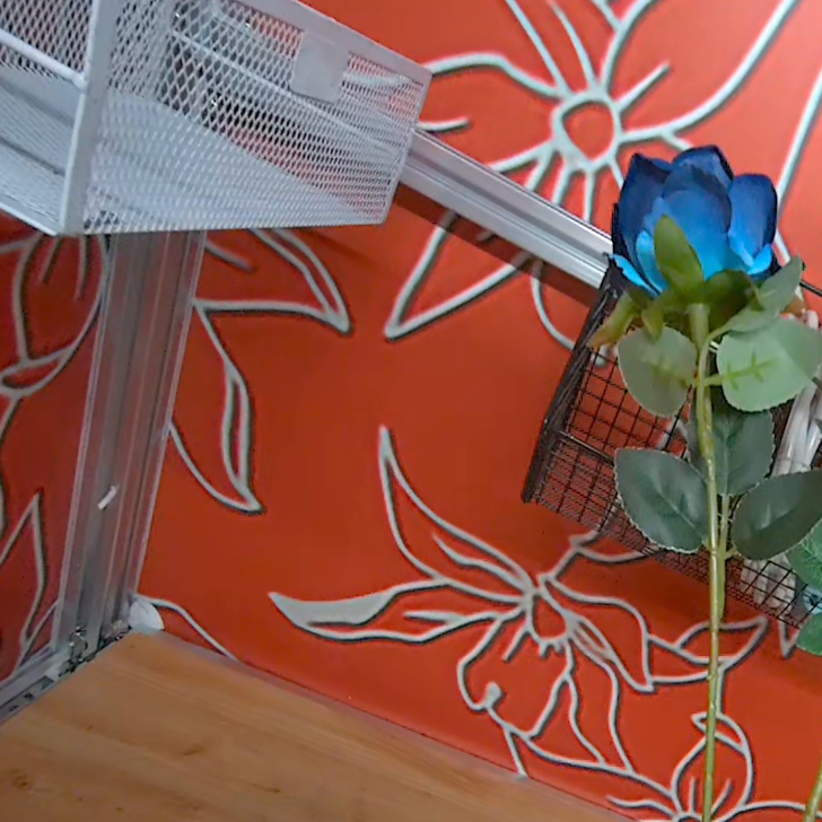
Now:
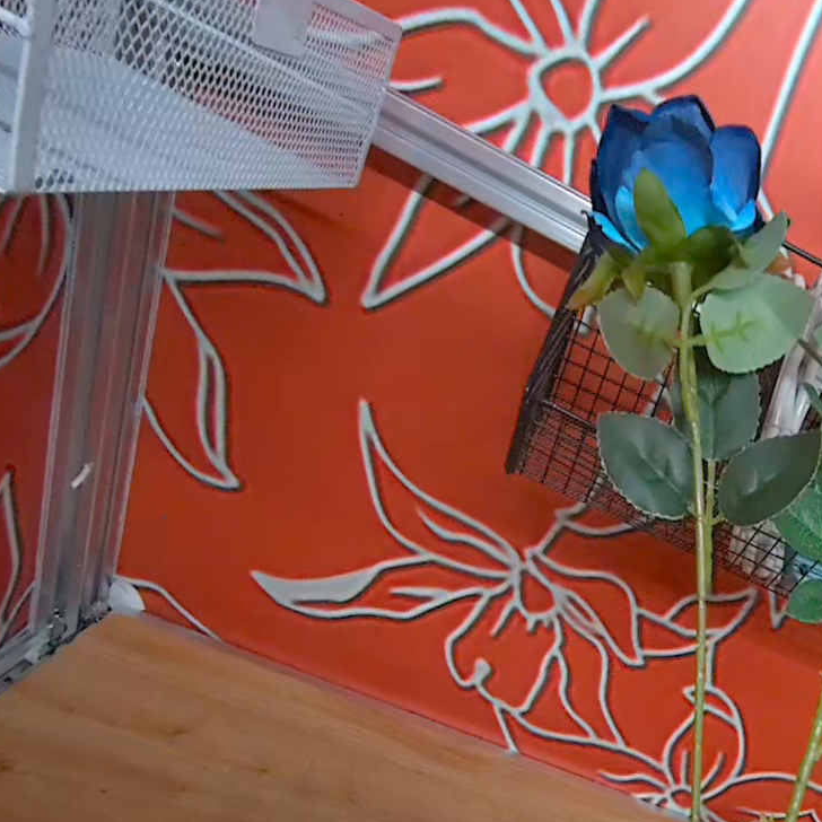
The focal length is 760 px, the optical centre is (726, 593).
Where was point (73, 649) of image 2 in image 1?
[94, 668]
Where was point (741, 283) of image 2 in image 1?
[757, 325]
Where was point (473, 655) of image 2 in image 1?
[485, 678]
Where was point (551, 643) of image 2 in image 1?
[562, 667]
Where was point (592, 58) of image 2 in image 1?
[613, 101]
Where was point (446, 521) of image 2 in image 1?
[461, 546]
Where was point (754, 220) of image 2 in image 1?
[770, 264]
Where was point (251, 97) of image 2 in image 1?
[290, 140]
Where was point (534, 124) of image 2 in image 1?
[556, 164]
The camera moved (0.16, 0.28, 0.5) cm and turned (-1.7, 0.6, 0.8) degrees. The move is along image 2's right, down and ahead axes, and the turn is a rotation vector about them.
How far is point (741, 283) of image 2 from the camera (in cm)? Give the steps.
Same point in image 1: (757, 325)
Lens distortion: small, but non-square pixels can throw off triangulation
Depth by eye ~ 25.9 cm
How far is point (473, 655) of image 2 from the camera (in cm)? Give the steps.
Same point in image 1: (485, 678)
Lens distortion: small
Corrected for the turn = (485, 678) rotated by (1.7, -0.6, -0.8) degrees = (478, 659)
Parallax in x = 478 - 473 = 5 px, too small to triangulate
Depth by eye ~ 64.0 cm
